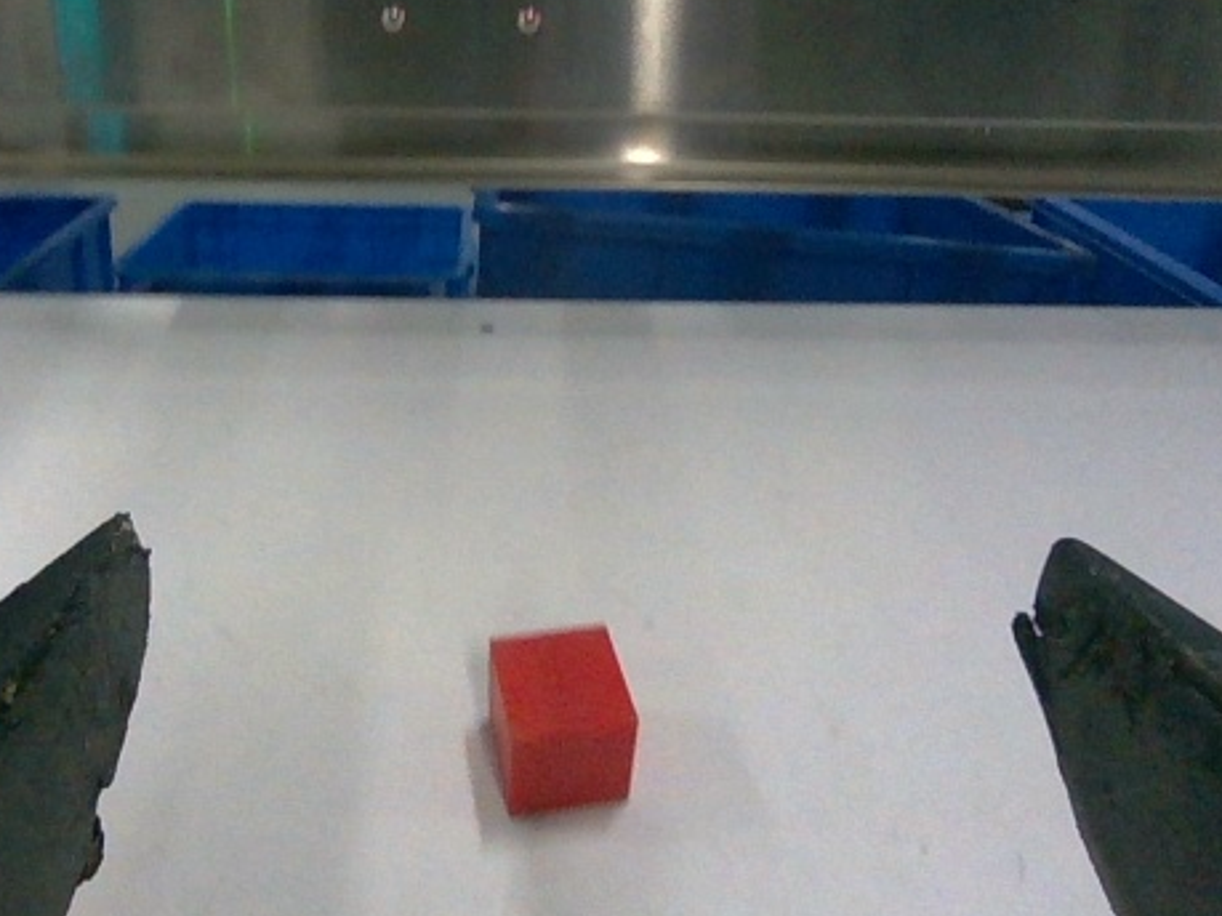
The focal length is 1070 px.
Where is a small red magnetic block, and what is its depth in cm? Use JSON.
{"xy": [565, 717], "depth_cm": 28.5}
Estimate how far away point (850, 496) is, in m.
0.426
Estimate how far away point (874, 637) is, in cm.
36.1
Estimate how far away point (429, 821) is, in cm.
29.8
